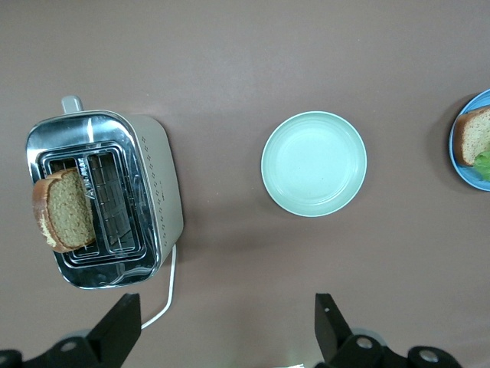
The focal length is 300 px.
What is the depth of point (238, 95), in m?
0.552
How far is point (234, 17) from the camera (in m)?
0.526
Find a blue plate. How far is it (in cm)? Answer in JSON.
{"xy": [314, 156], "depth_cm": 57.0}
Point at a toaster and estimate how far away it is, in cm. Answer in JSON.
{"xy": [119, 153], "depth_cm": 39.3}
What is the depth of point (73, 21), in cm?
52.5
